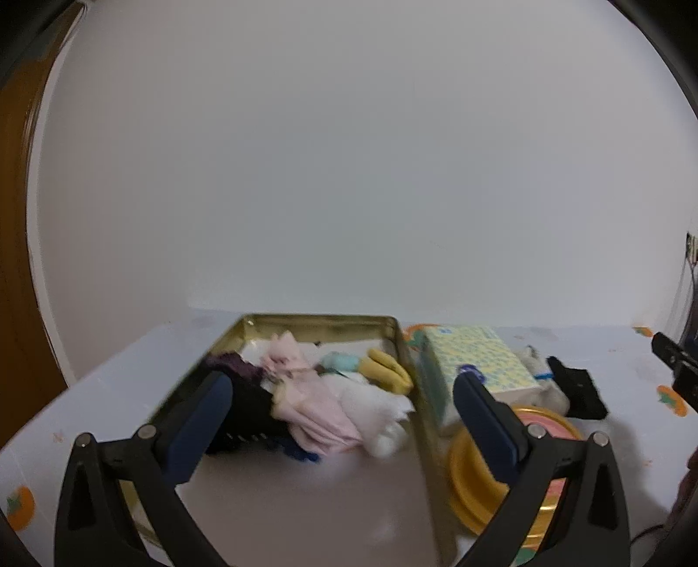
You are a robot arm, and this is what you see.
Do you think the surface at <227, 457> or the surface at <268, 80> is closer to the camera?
The surface at <227, 457>
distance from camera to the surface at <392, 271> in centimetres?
About 42 centimeters
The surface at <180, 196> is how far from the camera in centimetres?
About 40 centimeters
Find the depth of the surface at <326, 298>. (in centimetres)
About 45 centimeters
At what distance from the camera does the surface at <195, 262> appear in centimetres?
About 44 centimeters
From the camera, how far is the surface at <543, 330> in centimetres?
About 41 centimeters
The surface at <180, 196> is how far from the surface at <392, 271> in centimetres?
About 40 centimeters
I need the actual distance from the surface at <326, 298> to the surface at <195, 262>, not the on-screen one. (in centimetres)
About 25 centimeters
